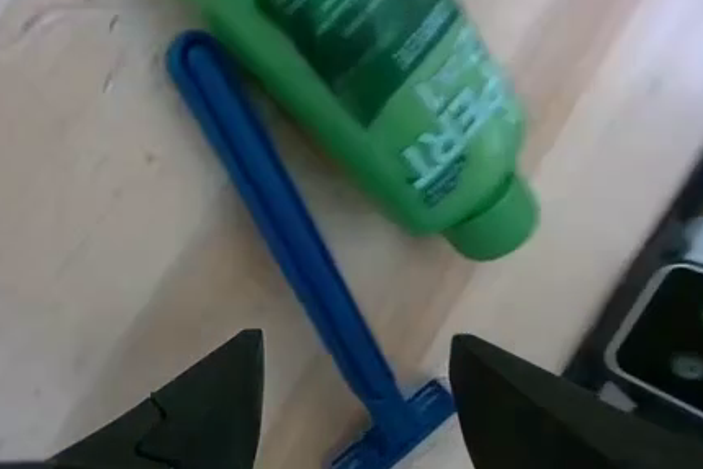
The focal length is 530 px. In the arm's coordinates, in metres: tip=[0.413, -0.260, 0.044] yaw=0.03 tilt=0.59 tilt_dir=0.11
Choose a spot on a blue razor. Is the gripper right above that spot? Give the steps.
Blue razor: at (286, 265)
Going straight down, the gripper lands at: (338, 340)
Gap right in the image: about -0.009 m
Gap up in the image: about 0.018 m
Image right, in the arm's axes = (cos(yaw), sin(yaw)) = (cos(0.03), sin(0.03)) = (1.000, 0.030)
Image up, in the arm's axes = (-sin(yaw), cos(yaw)) = (-0.030, 1.000)
Move = gap right * image right + gap up * image up = -0.009 * (1.000, 0.030) + 0.018 * (-0.030, 1.000) = (-0.010, 0.018) m
Target = tip + move = (0.413, -0.260) + (-0.010, 0.018) = (0.403, -0.242) m
Distance to move = sqrt((-0.010)^2 + 0.018^2) = 0.021 m
Lined up (within 0.02 m)? 0.021 >= 0.02, so no
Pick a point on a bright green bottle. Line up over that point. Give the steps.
Bright green bottle: at (393, 74)
Going straight down, the gripper lands at: (338, 340)
Gap right in the image: about 0.001 m
Gap up in the image: about 0.055 m
Image right, in the arm's axes = (cos(yaw), sin(yaw)) = (cos(0.03), sin(0.03)) = (1.000, 0.030)
Image up, in the arm's axes = (-sin(yaw), cos(yaw)) = (-0.030, 1.000)
Move = gap right * image right + gap up * image up = 0.001 * (1.000, 0.030) + 0.055 * (-0.030, 1.000) = (-0.001, 0.055) m
Target = tip + move = (0.413, -0.260) + (-0.001, 0.055) = (0.412, -0.205) m
Distance to move = sqrt((-0.001)^2 + 0.055^2) = 0.055 m
Already lined up (within 0.02 m)? 0.055 >= 0.02, so no
